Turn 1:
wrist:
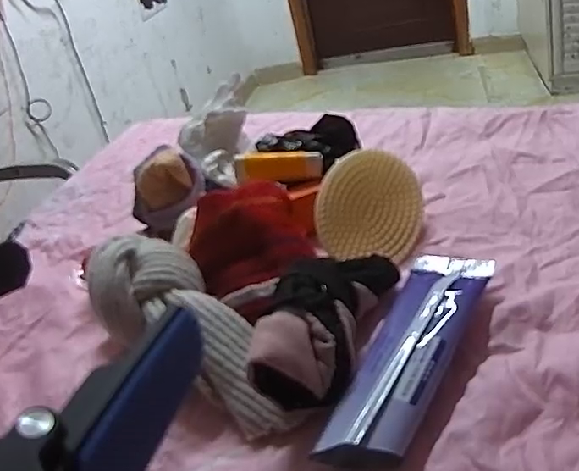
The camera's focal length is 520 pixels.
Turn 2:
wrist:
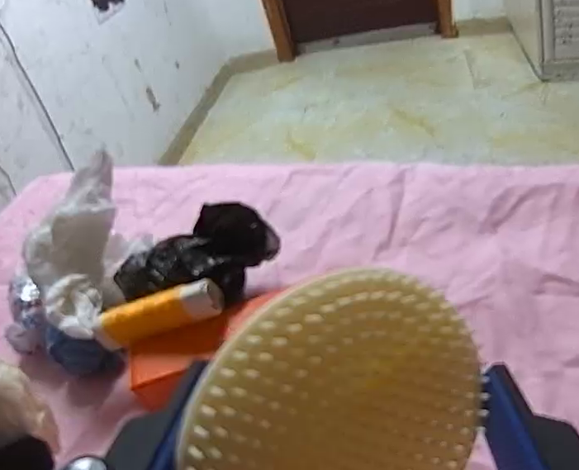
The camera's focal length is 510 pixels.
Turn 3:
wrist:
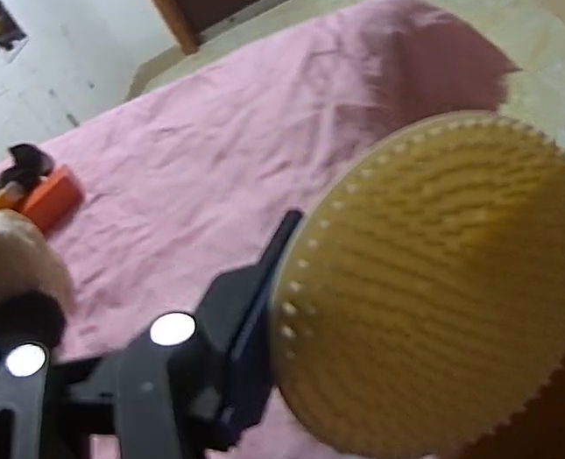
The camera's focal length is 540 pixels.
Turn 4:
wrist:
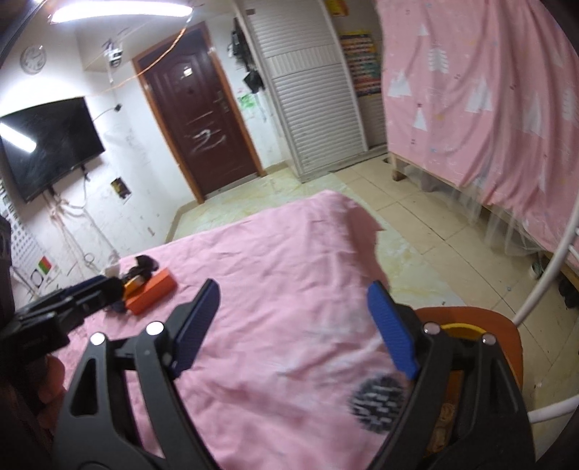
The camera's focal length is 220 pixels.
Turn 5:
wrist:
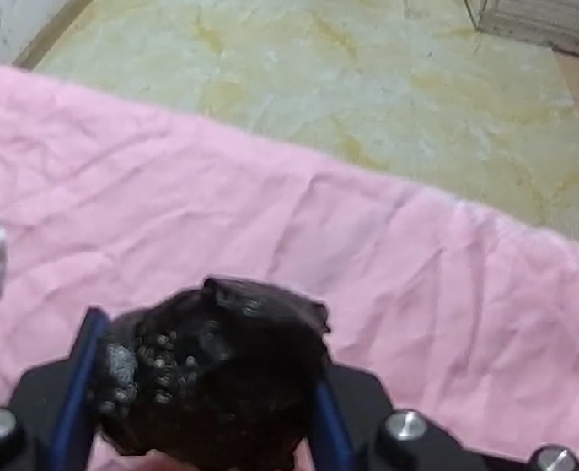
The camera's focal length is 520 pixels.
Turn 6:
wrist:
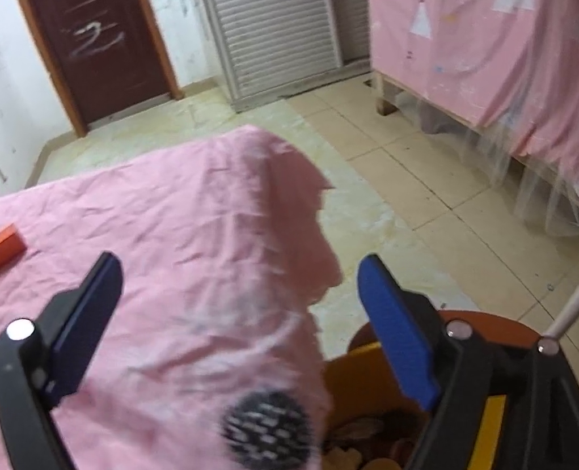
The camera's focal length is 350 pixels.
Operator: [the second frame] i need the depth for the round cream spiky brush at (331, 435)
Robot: ~0.094 meters.
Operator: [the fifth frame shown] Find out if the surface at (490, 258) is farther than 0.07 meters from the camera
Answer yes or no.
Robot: Yes.
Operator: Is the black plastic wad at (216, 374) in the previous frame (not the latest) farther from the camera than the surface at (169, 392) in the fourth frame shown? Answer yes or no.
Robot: Yes.
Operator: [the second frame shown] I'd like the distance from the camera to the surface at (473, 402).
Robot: ~0.104 meters.
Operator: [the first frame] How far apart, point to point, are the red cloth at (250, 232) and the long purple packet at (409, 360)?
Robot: ~0.113 meters.
